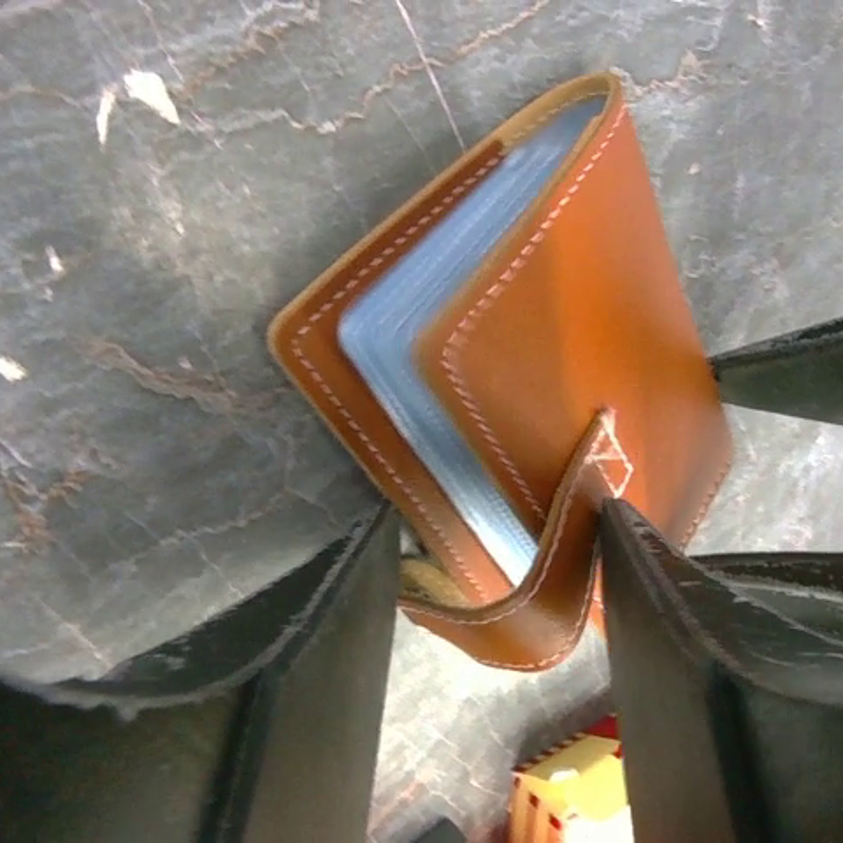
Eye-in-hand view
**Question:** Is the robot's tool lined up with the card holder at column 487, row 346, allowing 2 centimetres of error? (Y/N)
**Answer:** N

